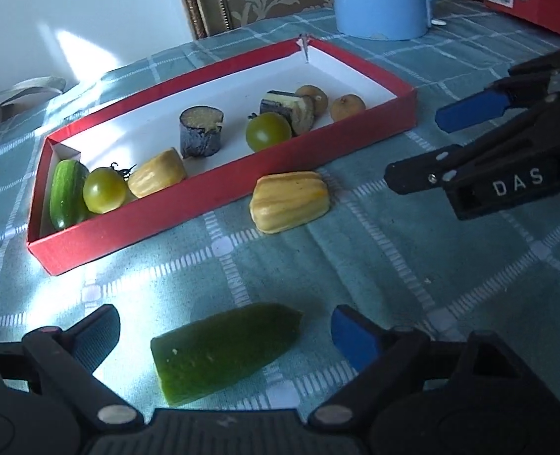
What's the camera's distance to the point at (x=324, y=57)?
It's roughly 0.376 meters from the lens.
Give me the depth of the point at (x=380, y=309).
Depth: 0.183 meters.
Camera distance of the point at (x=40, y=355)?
About 0.071 meters from the camera.
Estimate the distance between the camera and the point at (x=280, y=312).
The point at (x=280, y=312) sits about 0.161 meters away.
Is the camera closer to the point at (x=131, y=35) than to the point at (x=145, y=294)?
no
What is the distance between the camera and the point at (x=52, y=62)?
Roughly 0.612 meters from the viewpoint.
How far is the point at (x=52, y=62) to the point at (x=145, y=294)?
About 0.684 meters.
